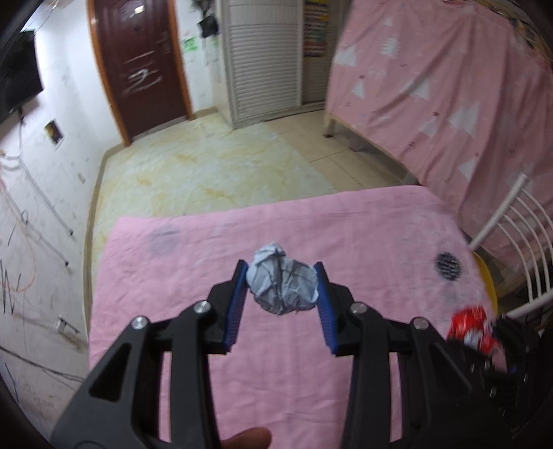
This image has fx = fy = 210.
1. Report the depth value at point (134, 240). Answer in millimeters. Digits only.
265
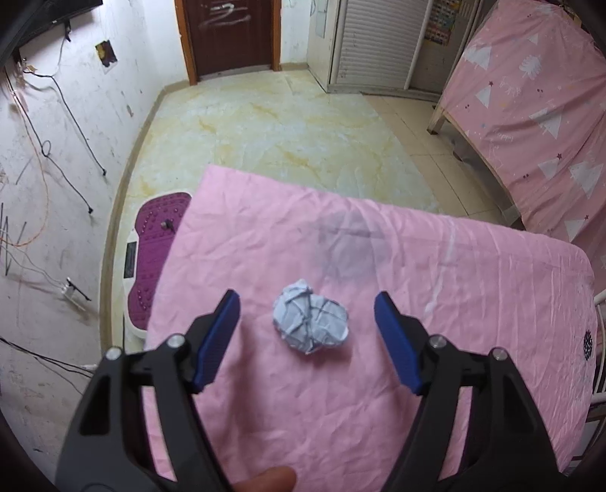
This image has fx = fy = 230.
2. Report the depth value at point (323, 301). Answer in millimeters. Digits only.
113
